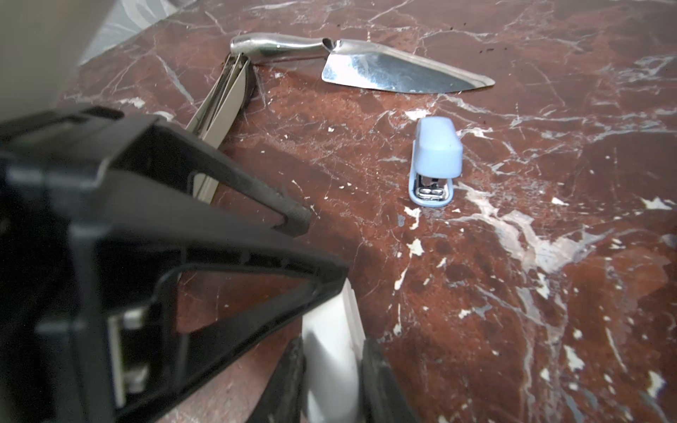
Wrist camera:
Distance of the spot at pixel x=295, y=275 from the lens? Give it in millimeters. Just the number.

82

Is the spot at pixel x=379, y=47 more distant from the camera than 200mm?

yes

What's the camera depth reading for the spot at pixel x=539, y=107? Give it in millimeters. Just the number.

196

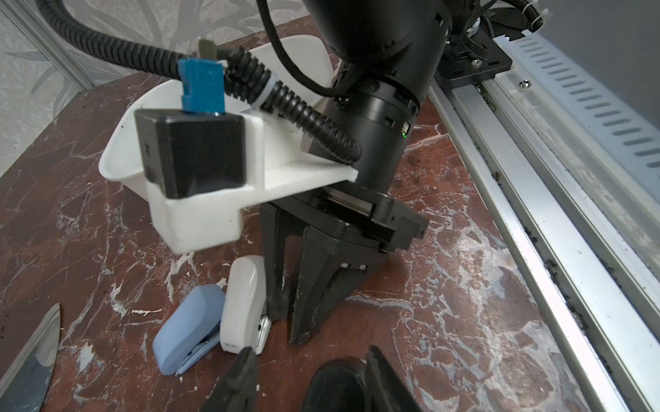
Distance of the spot at pixel x=509, y=46 from the lens? Give it in millimeters. Just the number.

321

Is the spot at pixel x=490, y=225 more distant from the camera than 110mm?

yes

What's the camera depth reading for the spot at pixel x=234, y=369? Give it in millimeters. Just the number.

78

